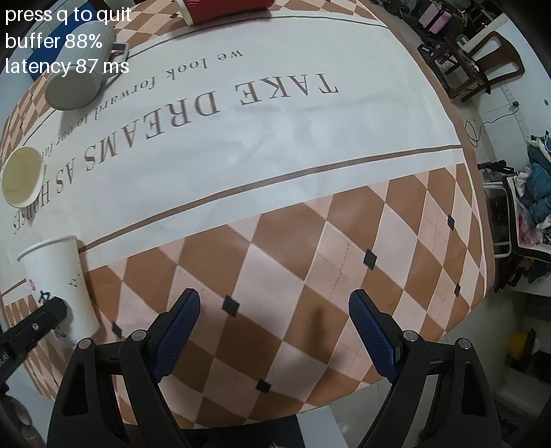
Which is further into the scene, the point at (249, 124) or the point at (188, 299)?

the point at (249, 124)

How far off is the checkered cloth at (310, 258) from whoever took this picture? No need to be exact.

approximately 14 cm

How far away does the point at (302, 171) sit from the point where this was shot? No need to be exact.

approximately 15 cm

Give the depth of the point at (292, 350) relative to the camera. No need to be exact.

approximately 14 cm

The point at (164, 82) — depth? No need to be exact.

approximately 14 cm

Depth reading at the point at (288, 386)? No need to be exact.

approximately 14 cm

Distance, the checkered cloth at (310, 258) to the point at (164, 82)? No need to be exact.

approximately 20 cm

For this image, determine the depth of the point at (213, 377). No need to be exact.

approximately 14 cm

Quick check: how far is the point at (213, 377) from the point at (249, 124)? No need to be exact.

approximately 20 cm

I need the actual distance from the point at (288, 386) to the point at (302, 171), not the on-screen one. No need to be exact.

approximately 17 cm

